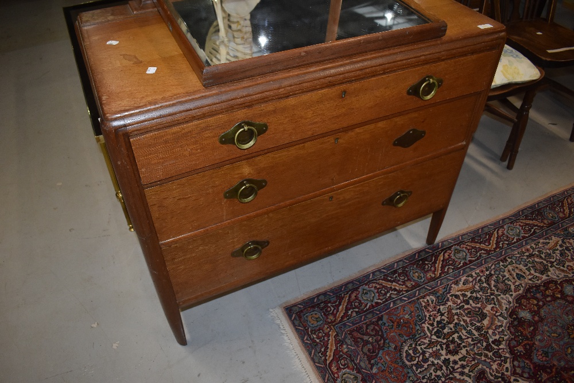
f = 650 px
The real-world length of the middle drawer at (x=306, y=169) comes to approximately 0.96 m.
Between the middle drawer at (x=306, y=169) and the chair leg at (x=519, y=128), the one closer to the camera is the middle drawer.
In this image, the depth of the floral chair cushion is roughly 2.49 m.
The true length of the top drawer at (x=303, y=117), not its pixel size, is 1.00 m.
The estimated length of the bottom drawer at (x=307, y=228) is 0.97 m.
